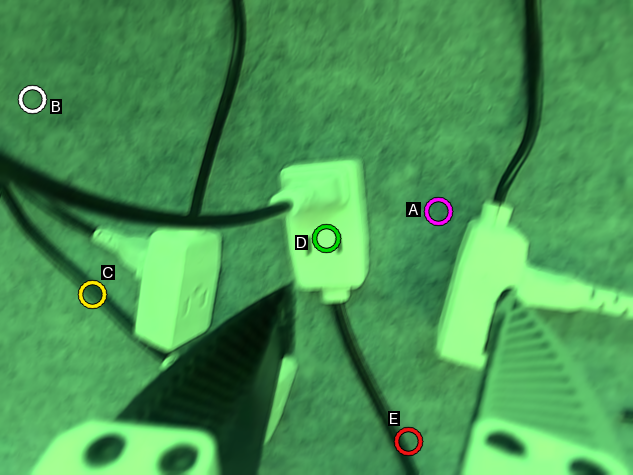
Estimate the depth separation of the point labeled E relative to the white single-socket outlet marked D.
approx. 3.1 cm
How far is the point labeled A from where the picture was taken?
approx. 17.1 cm
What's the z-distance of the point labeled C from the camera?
approx. 21.7 cm
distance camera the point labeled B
approx. 20.6 cm
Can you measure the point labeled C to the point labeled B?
approx. 9.4 cm
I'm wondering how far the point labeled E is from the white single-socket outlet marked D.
approx. 9.9 cm
